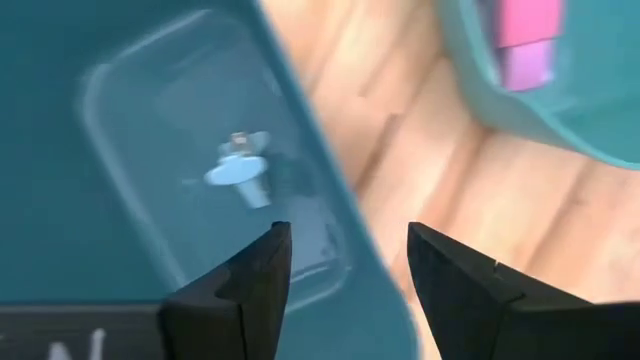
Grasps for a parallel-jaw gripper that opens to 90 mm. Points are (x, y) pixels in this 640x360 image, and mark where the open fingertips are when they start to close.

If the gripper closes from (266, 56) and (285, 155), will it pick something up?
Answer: No

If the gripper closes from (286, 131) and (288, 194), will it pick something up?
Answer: No

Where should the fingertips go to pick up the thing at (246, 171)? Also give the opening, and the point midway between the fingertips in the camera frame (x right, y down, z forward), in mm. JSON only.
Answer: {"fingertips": [[245, 132], [247, 194]], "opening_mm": 45, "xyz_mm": [-55, -14, 234]}

